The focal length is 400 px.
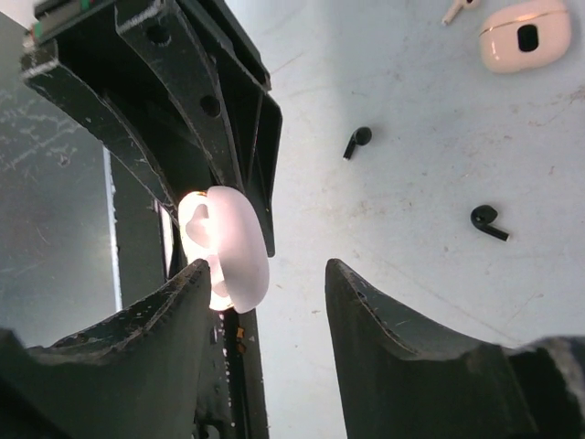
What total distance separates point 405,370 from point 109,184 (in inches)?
16.49

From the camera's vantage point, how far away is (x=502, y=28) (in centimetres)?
28.1

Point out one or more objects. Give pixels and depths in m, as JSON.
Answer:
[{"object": "pale closed case", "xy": [524, 35], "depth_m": 0.276}]

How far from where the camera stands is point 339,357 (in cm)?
12.2

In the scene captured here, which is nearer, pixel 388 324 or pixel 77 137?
pixel 388 324

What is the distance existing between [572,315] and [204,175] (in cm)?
27.0

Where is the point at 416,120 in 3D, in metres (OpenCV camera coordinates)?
(0.098, -0.079, 0.320)

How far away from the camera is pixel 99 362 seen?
0.180 feet

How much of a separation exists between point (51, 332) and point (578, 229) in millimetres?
520

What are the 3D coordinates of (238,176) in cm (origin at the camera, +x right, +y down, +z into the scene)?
(-2.4, -1.9, 17.0)

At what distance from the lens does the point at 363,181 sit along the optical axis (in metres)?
0.333

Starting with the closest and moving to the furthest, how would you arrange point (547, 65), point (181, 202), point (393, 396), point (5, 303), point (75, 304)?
point (393, 396), point (181, 202), point (547, 65), point (75, 304), point (5, 303)

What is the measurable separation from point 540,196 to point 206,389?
12.89 inches

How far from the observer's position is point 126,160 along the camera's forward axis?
17.1 cm

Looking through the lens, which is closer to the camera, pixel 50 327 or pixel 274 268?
pixel 274 268

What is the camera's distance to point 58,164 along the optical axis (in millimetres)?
441

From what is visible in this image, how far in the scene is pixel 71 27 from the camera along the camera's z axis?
132mm

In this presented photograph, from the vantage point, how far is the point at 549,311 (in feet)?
0.947
